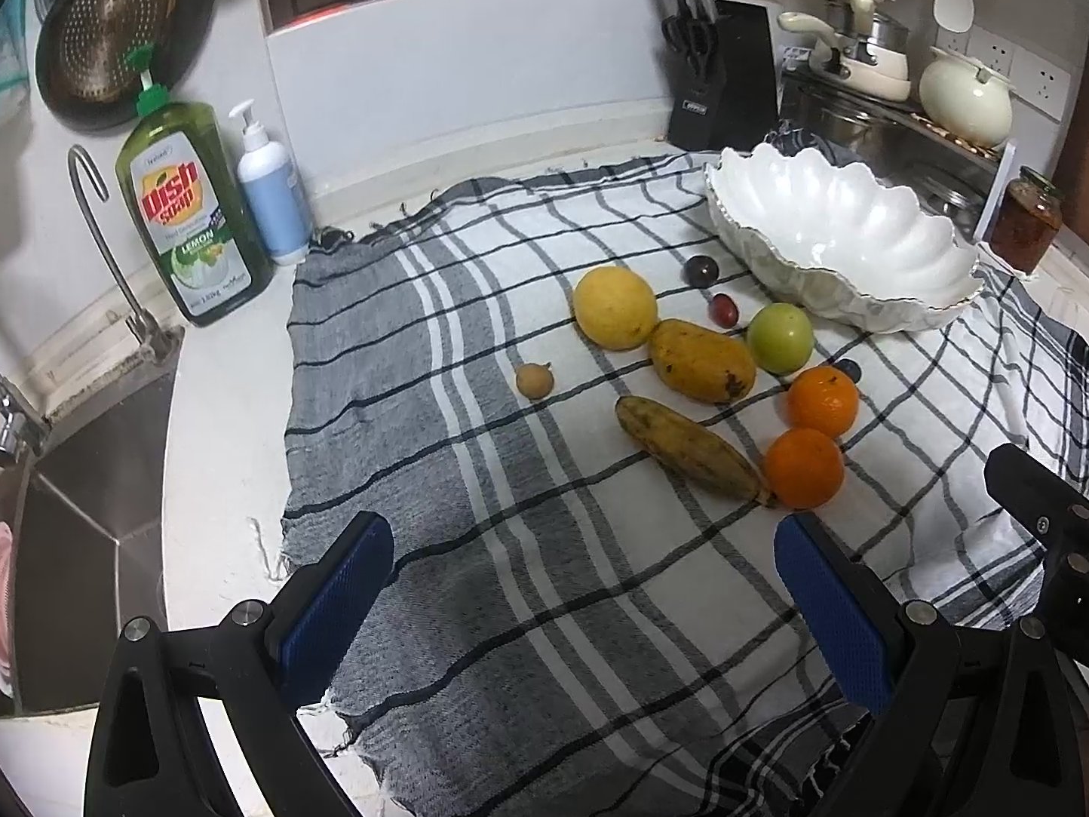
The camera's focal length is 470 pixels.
To make the green apple bump the lemon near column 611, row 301 by a sideways shove, should the shove go leftward or rightward, as the camera sees it?
Answer: leftward
If a torch held at the camera lights two identical objects, which ends up lit more weakly, the green apple or the knife block near column 729, row 106?
Answer: the knife block
Nudge the lemon a little leftward in the picture: are the green apple and the lemon then further apart or closer together?
Answer: further apart
Suppose the wrist-camera picture is spun 180 degrees. Of the green apple or the knife block near column 729, row 106, which ends up closer to the image's bottom?
Answer: the knife block
Scanning the photo from top to bottom, which of the banana or the knife block near column 729, row 106 would you reach last?
Answer: the banana
Would the knife block near column 729, row 106 survive a crop that discards the left half of the image?
Answer: yes
